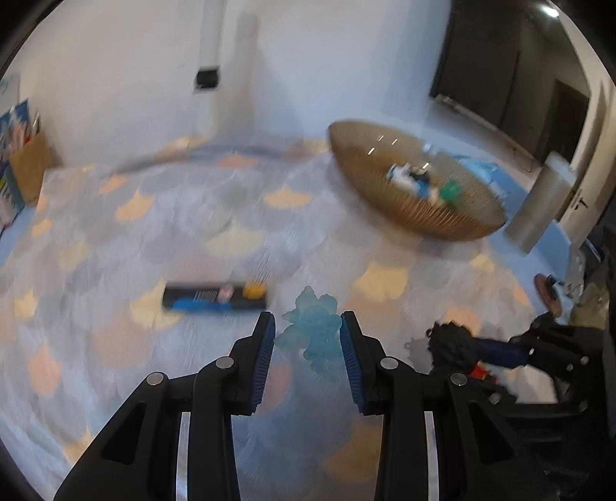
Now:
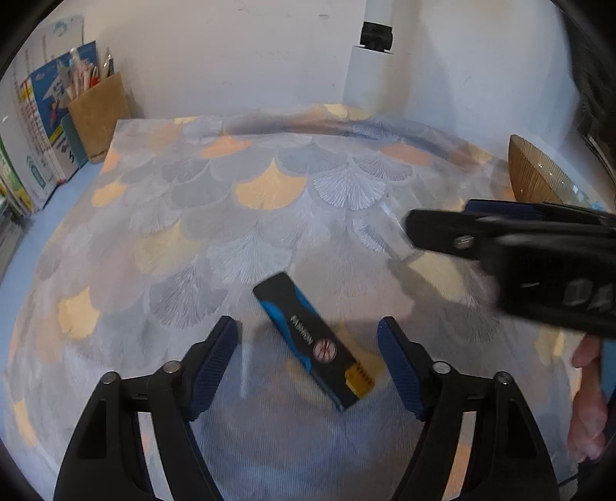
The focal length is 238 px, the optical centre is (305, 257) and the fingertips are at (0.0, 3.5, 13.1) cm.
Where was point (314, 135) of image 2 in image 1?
[168, 164]
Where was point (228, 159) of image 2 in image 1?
[114, 192]
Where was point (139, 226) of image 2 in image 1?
[61, 244]
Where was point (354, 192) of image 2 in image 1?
[183, 199]
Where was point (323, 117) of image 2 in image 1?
[173, 150]
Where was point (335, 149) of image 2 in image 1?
[178, 172]
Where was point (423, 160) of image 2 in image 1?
[248, 164]
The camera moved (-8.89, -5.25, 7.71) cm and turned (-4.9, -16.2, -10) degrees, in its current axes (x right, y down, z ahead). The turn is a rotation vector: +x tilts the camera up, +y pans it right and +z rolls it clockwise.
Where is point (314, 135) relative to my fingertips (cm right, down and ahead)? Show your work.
In image 1: (168, 164)
Lens distortion: too large to triangulate
Depth ~ 21.2 cm
Right of the camera ~ 0.9 cm
Down from the camera ~ -12.1 cm
Offset = (right, down, depth) - fingertips = (0.9, -12.1, 21.2) - (0.0, 3.5, 13.1) = (0.9, -15.6, 8.1) cm
Between the fingers? no
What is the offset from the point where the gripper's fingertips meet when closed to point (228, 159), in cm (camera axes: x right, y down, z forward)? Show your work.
In image 1: (114, 192)
Lens distortion: too large to triangulate
Depth ~ 20.4 cm
Right of the camera ~ -7.3 cm
Down from the camera ~ -9.4 cm
Offset = (right, down, depth) - fingertips = (-7.3, -9.4, 20.4) - (0.0, 3.5, 13.1) = (-7.3, -12.9, 7.3) cm
Between the fingers? no
